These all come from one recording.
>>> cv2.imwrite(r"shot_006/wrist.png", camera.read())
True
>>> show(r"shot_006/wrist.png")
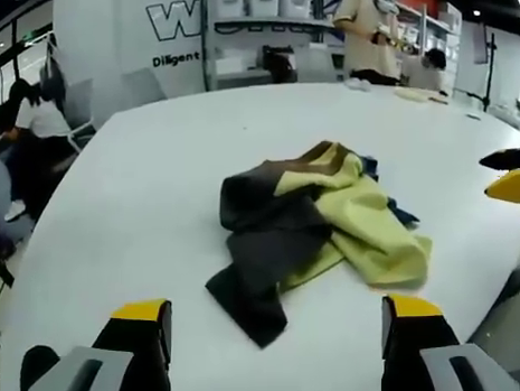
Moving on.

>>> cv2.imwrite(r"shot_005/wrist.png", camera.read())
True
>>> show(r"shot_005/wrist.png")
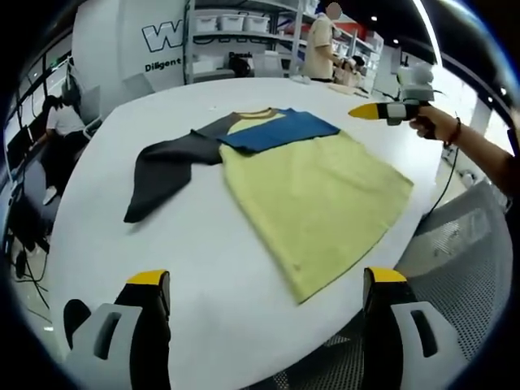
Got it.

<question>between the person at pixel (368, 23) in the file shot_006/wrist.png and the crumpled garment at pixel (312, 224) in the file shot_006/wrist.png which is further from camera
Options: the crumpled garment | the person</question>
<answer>the person</answer>
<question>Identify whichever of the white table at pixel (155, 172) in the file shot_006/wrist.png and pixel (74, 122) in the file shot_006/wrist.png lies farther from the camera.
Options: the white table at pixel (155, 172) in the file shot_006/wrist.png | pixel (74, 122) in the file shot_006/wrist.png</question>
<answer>pixel (74, 122) in the file shot_006/wrist.png</answer>
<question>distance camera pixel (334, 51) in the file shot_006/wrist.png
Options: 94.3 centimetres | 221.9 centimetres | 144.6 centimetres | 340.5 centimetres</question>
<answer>221.9 centimetres</answer>
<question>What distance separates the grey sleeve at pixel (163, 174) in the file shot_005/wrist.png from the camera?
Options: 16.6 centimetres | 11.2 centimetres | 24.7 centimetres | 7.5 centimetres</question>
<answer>24.7 centimetres</answer>
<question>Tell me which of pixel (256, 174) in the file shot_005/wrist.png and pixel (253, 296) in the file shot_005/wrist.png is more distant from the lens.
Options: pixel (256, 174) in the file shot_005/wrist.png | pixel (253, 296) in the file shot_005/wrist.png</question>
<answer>pixel (256, 174) in the file shot_005/wrist.png</answer>
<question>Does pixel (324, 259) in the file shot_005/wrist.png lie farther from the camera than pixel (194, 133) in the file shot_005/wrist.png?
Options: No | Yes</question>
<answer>No</answer>
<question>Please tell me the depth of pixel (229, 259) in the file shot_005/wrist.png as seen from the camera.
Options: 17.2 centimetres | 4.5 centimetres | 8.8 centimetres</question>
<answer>17.2 centimetres</answer>
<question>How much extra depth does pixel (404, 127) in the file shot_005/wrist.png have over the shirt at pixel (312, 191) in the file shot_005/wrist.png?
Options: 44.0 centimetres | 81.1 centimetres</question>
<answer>44.0 centimetres</answer>
